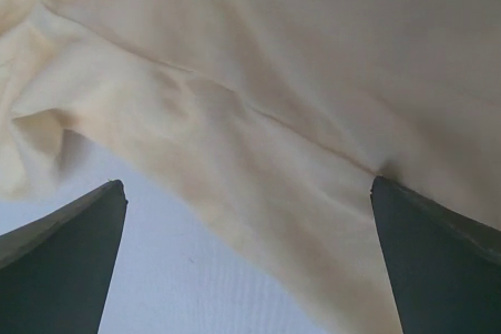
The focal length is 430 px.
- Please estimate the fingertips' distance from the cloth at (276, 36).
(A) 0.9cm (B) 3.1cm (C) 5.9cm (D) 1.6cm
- C
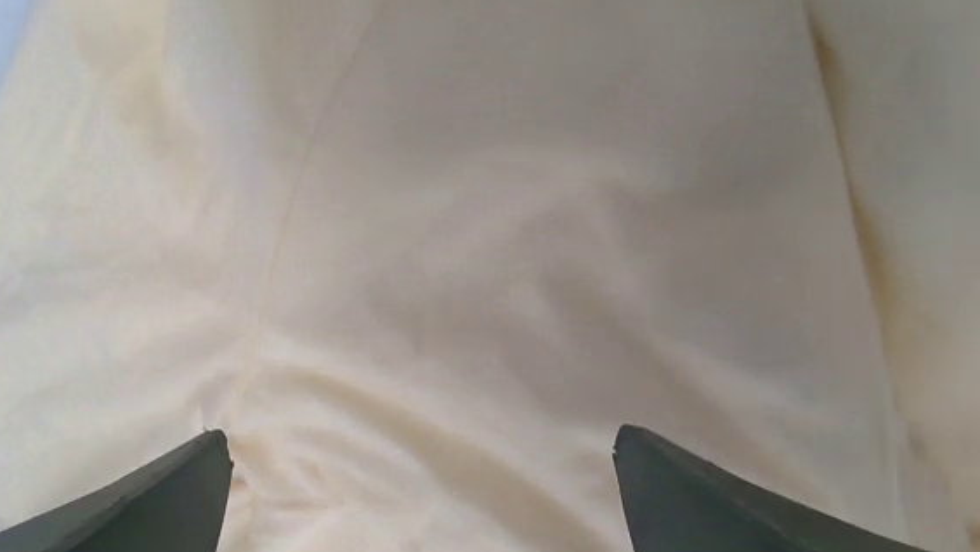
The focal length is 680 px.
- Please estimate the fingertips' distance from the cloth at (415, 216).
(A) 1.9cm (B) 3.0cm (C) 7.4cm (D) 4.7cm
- C
